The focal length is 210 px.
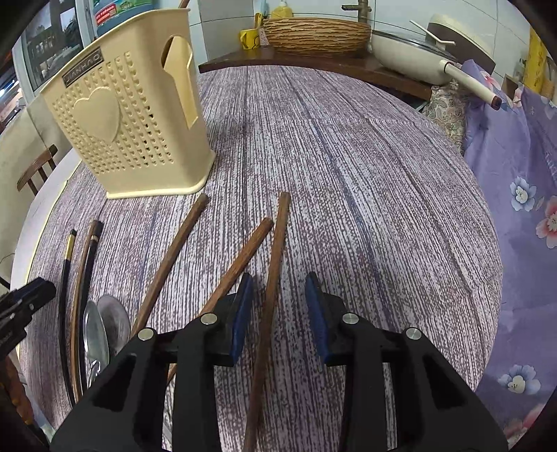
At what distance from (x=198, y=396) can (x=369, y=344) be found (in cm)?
5.8

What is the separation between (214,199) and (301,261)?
0.089m

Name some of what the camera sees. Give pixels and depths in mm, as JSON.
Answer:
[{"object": "long brown wooden chopstick", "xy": [275, 264], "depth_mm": 134}]

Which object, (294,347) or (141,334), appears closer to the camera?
(141,334)

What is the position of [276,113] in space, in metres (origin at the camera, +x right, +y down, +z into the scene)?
(-0.003, -0.146, 0.255)

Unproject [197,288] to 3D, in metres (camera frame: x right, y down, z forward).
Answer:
(-0.053, 0.042, 0.128)

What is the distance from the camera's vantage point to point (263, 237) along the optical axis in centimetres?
14.7

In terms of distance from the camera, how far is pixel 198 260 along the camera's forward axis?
14.0 centimetres

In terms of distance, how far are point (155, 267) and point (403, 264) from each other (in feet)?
0.585

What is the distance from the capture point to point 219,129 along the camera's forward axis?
0.240 m

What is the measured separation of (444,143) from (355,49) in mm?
519

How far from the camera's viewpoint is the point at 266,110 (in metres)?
0.264

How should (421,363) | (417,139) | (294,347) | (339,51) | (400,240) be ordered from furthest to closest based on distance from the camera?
(339,51)
(417,139)
(400,240)
(294,347)
(421,363)

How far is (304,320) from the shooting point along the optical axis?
0.114 m

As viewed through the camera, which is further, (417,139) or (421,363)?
(417,139)

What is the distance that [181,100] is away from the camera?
5.43 inches

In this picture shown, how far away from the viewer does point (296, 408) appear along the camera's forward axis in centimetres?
8.4

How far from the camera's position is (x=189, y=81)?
131 mm
